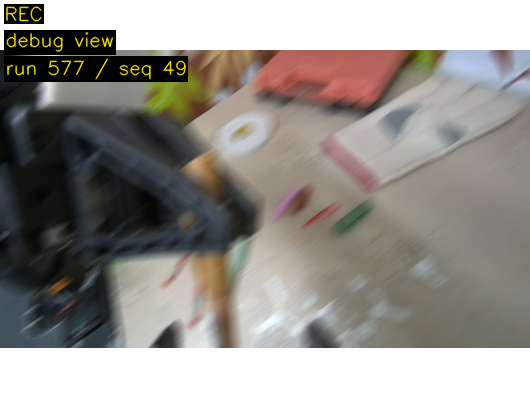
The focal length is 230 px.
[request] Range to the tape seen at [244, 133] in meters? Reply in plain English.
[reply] Depth: 0.494 metres.
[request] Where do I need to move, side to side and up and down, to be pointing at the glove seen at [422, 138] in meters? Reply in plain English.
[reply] I'd say 0.274 metres right and 0.025 metres up.
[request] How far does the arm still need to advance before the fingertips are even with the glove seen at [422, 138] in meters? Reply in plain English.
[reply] 0.289 metres from the fingertips.
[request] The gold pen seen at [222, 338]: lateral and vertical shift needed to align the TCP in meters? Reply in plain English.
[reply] Correction is 0.009 metres left and 0.012 metres down.
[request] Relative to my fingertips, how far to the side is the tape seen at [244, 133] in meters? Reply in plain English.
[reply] I'd say 0.008 metres right.
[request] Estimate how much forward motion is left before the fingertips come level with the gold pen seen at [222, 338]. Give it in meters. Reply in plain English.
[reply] The gold pen seen at [222, 338]: 0.008 metres.
